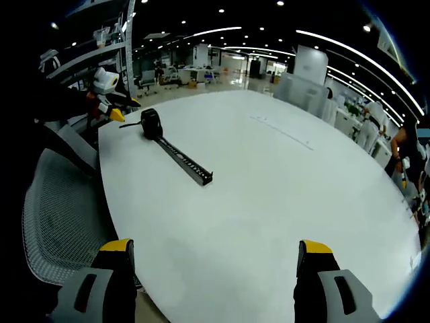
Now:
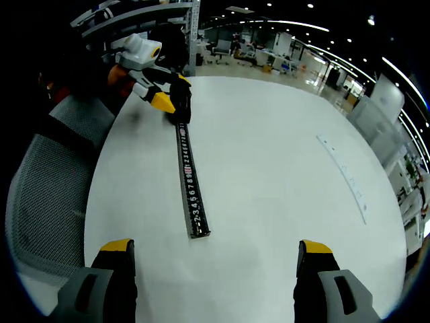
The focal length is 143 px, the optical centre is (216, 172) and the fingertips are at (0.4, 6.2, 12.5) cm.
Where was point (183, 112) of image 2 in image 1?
[157, 128]
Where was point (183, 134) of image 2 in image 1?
[165, 143]
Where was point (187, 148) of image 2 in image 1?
[176, 152]
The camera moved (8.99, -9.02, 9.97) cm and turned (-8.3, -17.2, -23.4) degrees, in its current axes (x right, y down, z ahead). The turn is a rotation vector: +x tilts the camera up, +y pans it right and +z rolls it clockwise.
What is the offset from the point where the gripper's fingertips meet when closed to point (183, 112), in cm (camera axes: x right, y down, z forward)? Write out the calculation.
In image 1: (157, 128)
Lens distortion: small
Without the rotation = (157, 128) rotated by (8.3, 17.2, 23.4) degrees = (226, 96)
Shift in x = 226 - 183 = 43 px
Pixels from centre = 226 - 216 = 10 px
Depth = (focal length * move right - pixels from centre * move ahead) / shift = (143 * 8.99 - 10 * 9.97) / 43 = (1285.57 - 99.7) / 43 = 1185.87 / 43 = 27.6 cm
Right of the camera ~ -6.9 cm
Down from the camera ~ -12.7 cm
Offset = (right, down, depth) - fingertips = (-6.9, -12.7, 27.6) - (0.4, 6.2, 12.5) = (-7.3, -18.9, 15.1) cm
Between the fingers? no
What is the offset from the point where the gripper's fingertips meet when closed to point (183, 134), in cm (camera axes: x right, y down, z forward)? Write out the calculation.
In image 1: (165, 143)
Lens distortion: small
Without the rotation = (165, 143) rotated by (8.3, 17.2, 23.4) degrees = (227, 113)
Shift in x = 227 - 183 = 44 px
Pixels from centre = 227 - 216 = 11 px
Depth = (focal length * move right - pixels from centre * move ahead) / shift = (143 * 8.99 - 11 * 9.97) / 44 = (1285.57 - 109.67) / 44 = 1175.9 / 44 = 26.7 cm
Right of the camera ~ -6.4 cm
Down from the camera ~ -7.5 cm
Offset = (right, down, depth) - fingertips = (-6.4, -7.5, 26.7) - (0.4, 6.2, 12.5) = (-6.8, -13.7, 14.2) cm
Between the fingers? no
